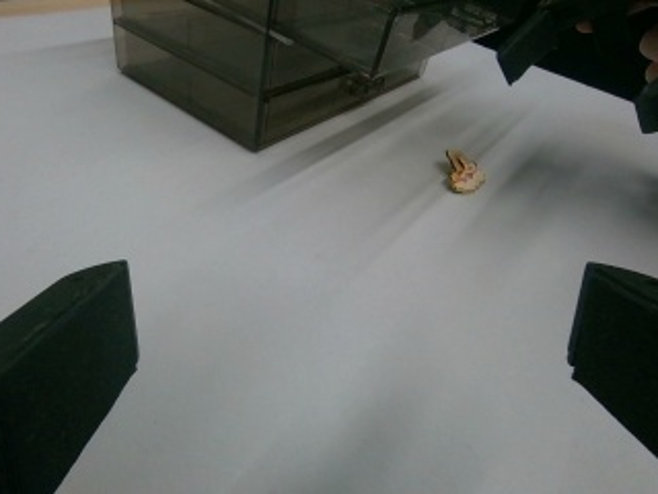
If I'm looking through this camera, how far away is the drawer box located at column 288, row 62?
around 0.249m

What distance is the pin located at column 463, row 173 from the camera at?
around 0.289m

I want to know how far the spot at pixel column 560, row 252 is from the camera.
around 0.263m

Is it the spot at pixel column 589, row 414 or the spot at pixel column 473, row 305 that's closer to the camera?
the spot at pixel column 589, row 414

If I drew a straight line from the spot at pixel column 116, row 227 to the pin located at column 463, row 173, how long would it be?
around 0.208m

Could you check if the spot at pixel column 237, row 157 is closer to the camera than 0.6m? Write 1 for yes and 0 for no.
1

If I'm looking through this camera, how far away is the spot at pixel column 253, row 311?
around 0.184m

